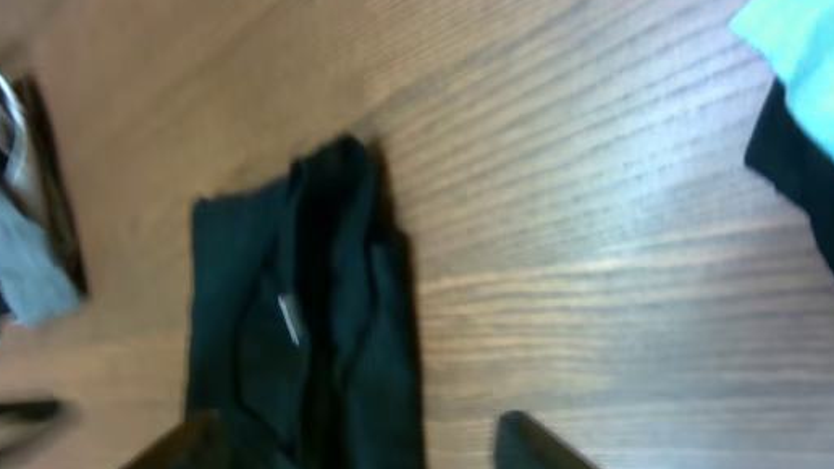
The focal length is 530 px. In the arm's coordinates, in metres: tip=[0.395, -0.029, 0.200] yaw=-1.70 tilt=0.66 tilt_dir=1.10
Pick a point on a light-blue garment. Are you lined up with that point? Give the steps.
Light-blue garment: at (807, 21)
Where the gripper would land, going straight down: (610, 243)
Error right in the image: about 0.061 m
Error up in the image: about 0.095 m
Image right, in the arm's axes = (cos(yaw), sin(yaw)) = (cos(-1.70), sin(-1.70)) = (-0.129, -0.992)
Image up, in the arm's axes = (-sin(yaw), cos(yaw)) = (0.992, -0.129)
Move = error right * image right + error up * image up = 0.061 * (-0.129, -0.992) + 0.095 * (0.992, -0.129) = (0.086, -0.073) m
New position = tip + move = (0.395, -0.029) + (0.086, -0.073) = (0.481, -0.102) m
Distance to move = sqrt(0.086^2 + (-0.073)^2) = 0.113 m
Lined up (within 0.02 m)? 0.113 >= 0.02, so no
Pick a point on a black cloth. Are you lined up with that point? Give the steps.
Black cloth: at (296, 241)
Where the gripper would land, going straight down: (610, 243)
Error right in the image: about -0.162 m
Error up in the image: about -0.012 m
Image right, in the arm's axes = (cos(yaw), sin(yaw)) = (cos(-1.70), sin(-1.70)) = (-0.129, -0.992)
Image up, in the arm's axes = (-sin(yaw), cos(yaw)) = (0.992, -0.129)
Move = error right * image right + error up * image up = -0.162 * (-0.129, -0.992) + (-0.012) * (0.992, -0.129) = (0.009, 0.162) m
New position = tip + move = (0.395, -0.029) + (0.009, 0.162) = (0.404, 0.133) m
Distance to move = sqrt(0.009^2 + 0.162^2) = 0.162 m
Lined up (within 0.02 m)? 0.162 >= 0.02, so no
